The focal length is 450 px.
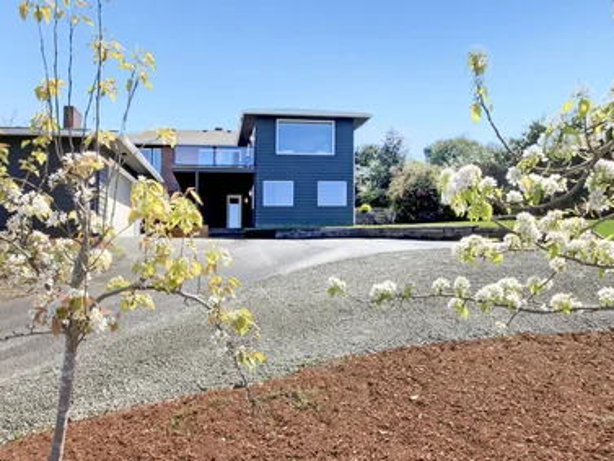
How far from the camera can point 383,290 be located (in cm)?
285

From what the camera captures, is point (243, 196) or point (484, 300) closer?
point (484, 300)

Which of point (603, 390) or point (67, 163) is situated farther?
point (603, 390)

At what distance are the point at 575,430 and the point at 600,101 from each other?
7.01 ft

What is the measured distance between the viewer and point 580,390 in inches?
134

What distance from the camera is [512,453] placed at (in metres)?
2.66

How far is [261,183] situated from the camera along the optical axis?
20675 mm

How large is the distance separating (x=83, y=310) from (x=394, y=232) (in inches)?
607

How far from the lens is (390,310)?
18.4ft

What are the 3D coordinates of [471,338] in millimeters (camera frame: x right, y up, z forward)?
(1679, -1096, 4632)

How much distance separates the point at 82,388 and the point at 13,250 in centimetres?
225

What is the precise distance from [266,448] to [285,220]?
1813 cm

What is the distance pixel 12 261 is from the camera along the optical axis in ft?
8.88

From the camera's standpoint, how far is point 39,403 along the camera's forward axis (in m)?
4.26

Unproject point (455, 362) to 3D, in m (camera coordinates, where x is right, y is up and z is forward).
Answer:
(1.30, -1.16, 3.99)

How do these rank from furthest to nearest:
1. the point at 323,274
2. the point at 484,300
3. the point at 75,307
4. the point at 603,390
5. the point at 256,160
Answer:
the point at 256,160 > the point at 323,274 > the point at 603,390 > the point at 484,300 > the point at 75,307

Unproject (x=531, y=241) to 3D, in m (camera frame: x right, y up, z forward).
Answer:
(1.15, -0.06, 2.31)

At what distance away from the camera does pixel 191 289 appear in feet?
24.6

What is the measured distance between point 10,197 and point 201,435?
6.43ft

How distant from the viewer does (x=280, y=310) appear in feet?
20.1

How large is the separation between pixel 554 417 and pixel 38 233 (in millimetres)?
3553

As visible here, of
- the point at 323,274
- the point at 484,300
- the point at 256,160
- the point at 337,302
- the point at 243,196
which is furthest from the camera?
the point at 243,196

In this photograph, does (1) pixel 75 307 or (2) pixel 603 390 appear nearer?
(1) pixel 75 307
